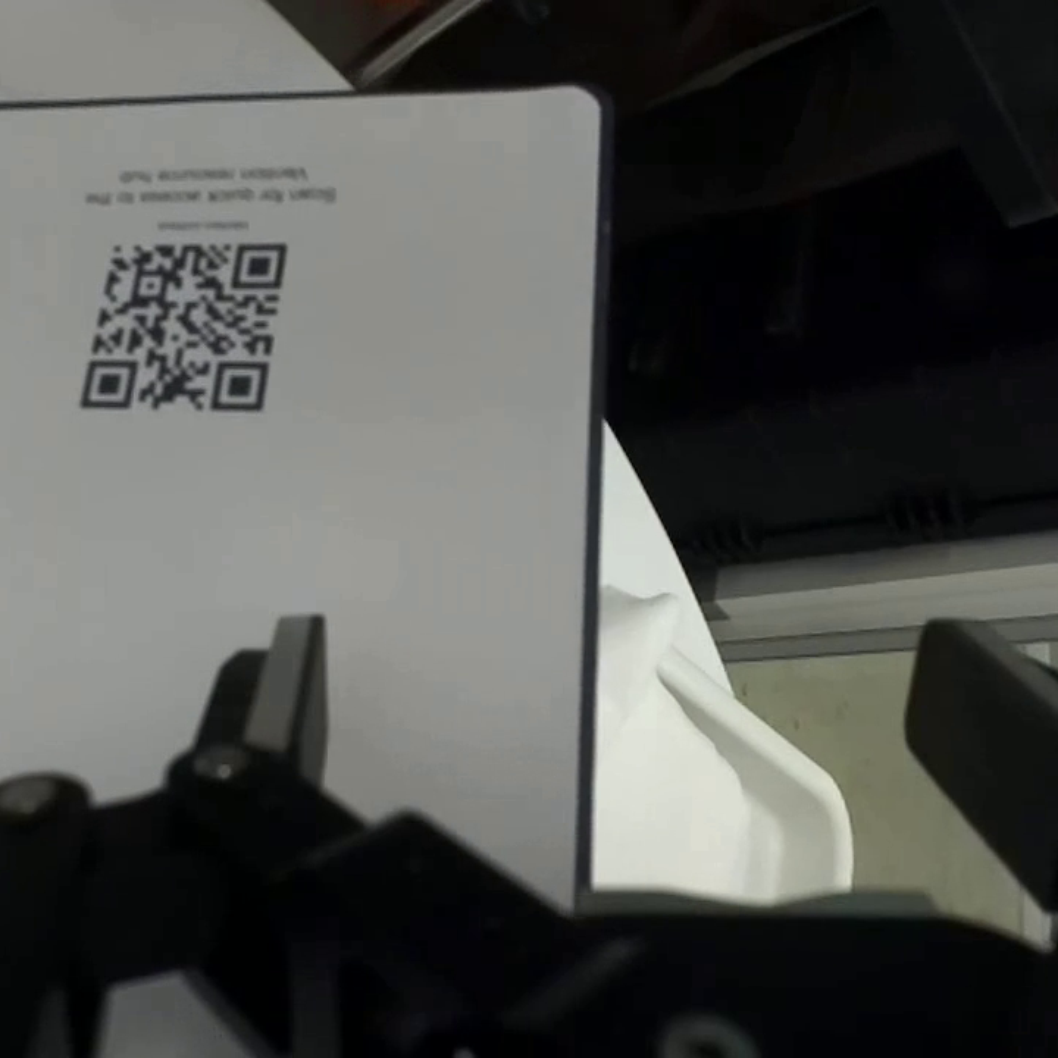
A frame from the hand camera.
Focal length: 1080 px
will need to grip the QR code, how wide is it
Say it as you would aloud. Thirty-four millimetres
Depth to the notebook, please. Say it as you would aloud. One hundred ninety-eight millimetres
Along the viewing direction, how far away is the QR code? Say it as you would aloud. Two hundred five millimetres
